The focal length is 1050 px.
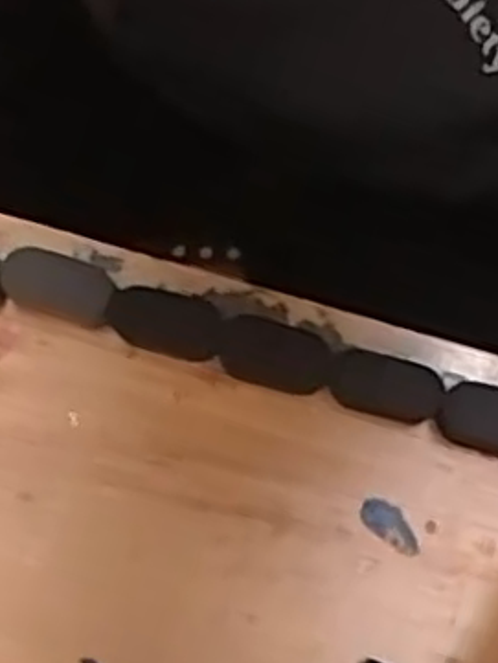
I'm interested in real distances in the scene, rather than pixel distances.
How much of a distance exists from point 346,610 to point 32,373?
0.130 m

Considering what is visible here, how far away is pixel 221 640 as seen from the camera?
0.339 metres

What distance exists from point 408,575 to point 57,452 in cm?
12.2

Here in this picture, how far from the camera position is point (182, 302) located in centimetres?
36.0

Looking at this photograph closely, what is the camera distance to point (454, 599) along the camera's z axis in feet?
1.105

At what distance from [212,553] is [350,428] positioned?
0.061 m

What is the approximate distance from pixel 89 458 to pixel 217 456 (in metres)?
0.042

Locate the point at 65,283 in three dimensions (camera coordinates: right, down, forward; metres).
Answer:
(-0.060, -0.015, 0.348)

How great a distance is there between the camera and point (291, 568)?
1.121 ft

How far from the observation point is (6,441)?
13.95 inches

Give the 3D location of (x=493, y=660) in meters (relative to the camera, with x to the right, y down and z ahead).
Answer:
(0.078, 0.105, 0.331)

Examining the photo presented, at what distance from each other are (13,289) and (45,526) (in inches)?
3.07

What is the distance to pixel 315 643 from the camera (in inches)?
13.22

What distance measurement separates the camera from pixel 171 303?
1.183ft

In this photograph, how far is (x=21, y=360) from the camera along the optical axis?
35.8cm

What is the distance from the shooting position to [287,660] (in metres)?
0.336

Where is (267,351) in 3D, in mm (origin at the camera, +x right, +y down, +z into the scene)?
(6, 7, 351)

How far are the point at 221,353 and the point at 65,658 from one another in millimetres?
110
